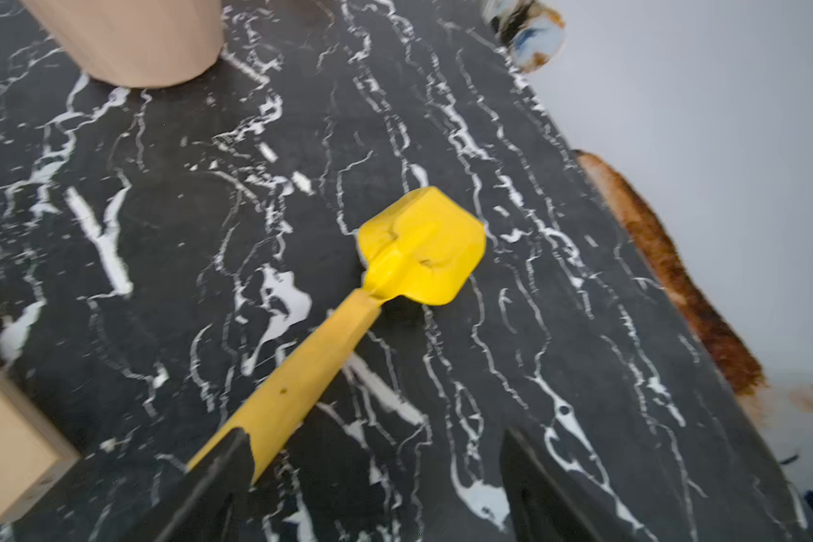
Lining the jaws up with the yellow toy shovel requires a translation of 0.9 in right and 0.6 in up.
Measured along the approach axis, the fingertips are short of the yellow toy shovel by 4.1 in.
